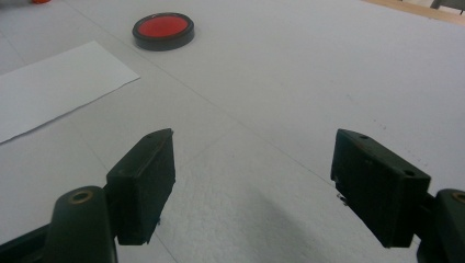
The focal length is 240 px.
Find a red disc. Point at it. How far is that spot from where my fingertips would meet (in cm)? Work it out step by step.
Where the fingertips would meet: pixel (250, 145), depth ≈ 11.2 cm
Red disc: pixel (161, 26), depth ≈ 26.8 cm
Ahead = object depth - fingertip depth = 26.8 - 11.2 = 15.6 cm
Right of the fingertips ≈ -8.8 cm
Down from the fingertips ≈ -12.5 cm
Distance = √(ahead² + right² + down²) = √(15.6² + (-8.8)² + (-12.5)²) = 21.8 cm
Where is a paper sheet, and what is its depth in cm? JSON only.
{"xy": [60, 83], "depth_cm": 22.1}
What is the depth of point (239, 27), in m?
0.29
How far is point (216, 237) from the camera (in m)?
0.13
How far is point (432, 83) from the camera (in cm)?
21.0
